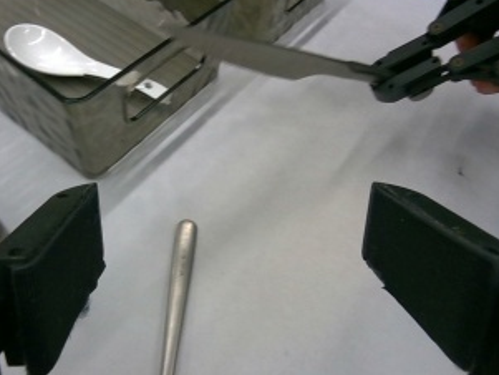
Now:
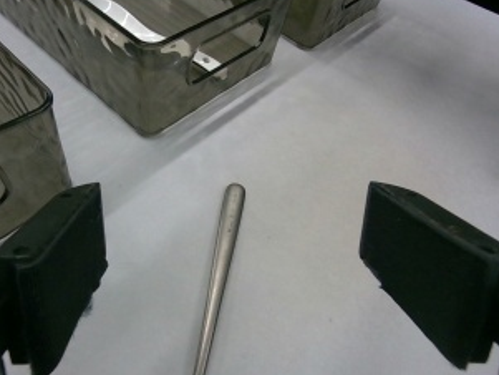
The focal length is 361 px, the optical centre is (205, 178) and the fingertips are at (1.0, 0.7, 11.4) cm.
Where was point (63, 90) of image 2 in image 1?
[0, 134]
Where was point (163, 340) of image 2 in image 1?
out of view
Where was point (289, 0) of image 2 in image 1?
[226, 20]
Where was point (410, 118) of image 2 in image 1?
[360, 124]
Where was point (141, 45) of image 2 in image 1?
[66, 101]
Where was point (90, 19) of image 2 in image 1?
[11, 69]
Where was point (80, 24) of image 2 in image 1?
[3, 72]
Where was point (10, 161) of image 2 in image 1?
out of view
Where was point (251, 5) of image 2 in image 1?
[188, 33]
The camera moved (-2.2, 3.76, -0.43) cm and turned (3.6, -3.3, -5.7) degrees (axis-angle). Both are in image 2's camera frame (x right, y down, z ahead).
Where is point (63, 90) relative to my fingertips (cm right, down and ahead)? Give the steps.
Match in image 1: (0, 134)
Lens distortion: small
Without the rotation = (0, 134) rotated by (-3.6, 3.3, 5.7) degrees = (32, 139)
Shift in y = 139 − 90 = 49 px
Pixels from centre = 139 − 178 = -39 px
Depth = (focal length × move down − pixels from centre × move ahead) / shift = (361 × 3.76 − (-39) × (-0.43)) / 49 = (1357.36 − 16.77) / 49 = 1340.59 / 49 = 27.4 cm
Right of the camera = (x − centre x) × depth / focal length = (63 − 205) × 27.4 / 361 = -10.8 cm
Down from the camera = (y − centre y) × depth / focal length = (90 − 178) × 27.4 / 361 = -6.7 cm
Offset = (right, down, depth) − fingertips = (-10.8, -6.7, 27.4) − (1.0, 0.7, 11.4) = (-11.8, -7.4, 16.0) cm
Between the fingers? no
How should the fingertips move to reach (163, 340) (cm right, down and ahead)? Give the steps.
Match in image 1: out of view, so can't triangulate
Depth by eye ≈ 17.9 cm
Right of the camera = (x − centre x) × depth / focal length = (163 − 205) × 17.9 / 361 = -2.1 cm
Down from the camera = (y − centre y) × depth / focal length = (340 − 178) × 17.9 / 361 = 8.0 cm
Offset = (right, down, depth) − fingertips = (-2.1, 8.0, 17.9) − (1.0, 0.7, 11.4) = (-3.1, 7.3, 6.5) cm
Between the fingers? no
